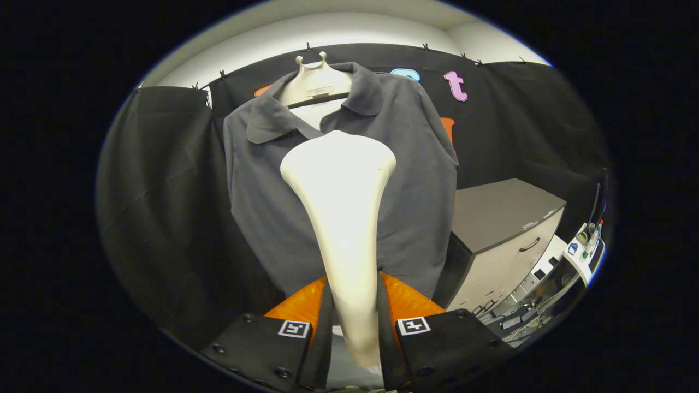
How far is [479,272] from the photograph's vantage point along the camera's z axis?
14.81 inches

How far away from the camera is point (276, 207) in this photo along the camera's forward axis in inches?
12.50

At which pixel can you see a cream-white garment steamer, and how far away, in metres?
(344, 218), 0.116 metres

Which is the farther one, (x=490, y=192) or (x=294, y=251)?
(x=490, y=192)

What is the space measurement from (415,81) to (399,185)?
0.962 feet

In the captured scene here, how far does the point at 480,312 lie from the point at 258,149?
1169mm

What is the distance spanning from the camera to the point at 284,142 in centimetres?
28.5

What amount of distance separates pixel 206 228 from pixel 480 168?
2.00 meters

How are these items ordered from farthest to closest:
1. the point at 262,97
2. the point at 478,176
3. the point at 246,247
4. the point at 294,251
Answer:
1. the point at 478,176
2. the point at 246,247
3. the point at 294,251
4. the point at 262,97

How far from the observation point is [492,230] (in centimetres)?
37.5

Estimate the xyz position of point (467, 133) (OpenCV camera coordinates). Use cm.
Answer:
(84.6, -60.5, 105.4)

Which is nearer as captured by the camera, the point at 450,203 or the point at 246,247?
the point at 450,203

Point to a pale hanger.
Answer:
(315, 82)

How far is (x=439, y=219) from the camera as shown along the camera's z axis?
14.76 inches

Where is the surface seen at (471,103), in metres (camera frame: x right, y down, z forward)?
(0.912, -0.896, 0.962)

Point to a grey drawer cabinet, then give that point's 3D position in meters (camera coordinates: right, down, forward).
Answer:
(502, 240), at (0.377, 0.108, 0.330)

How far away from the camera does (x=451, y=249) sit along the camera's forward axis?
0.42 m

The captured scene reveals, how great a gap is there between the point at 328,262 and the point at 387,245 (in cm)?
29.0

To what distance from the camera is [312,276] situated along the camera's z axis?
374mm

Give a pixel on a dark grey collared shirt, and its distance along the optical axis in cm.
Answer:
[404, 180], 34.8 cm

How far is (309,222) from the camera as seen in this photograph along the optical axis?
1.115ft
